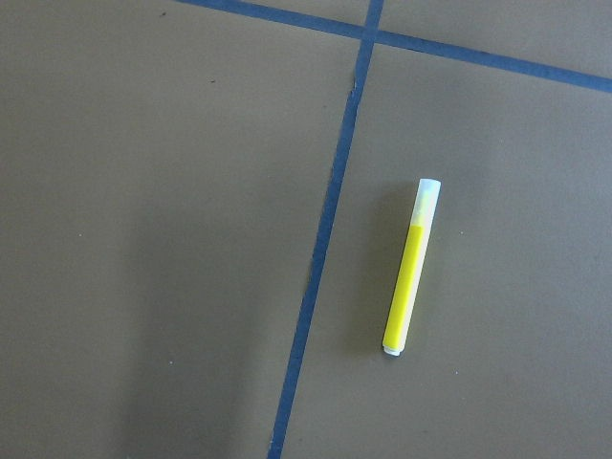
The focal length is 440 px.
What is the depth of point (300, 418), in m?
0.34
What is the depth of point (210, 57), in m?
0.34
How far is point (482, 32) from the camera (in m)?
0.34
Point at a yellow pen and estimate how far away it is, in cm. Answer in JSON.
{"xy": [410, 273], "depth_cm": 32.7}
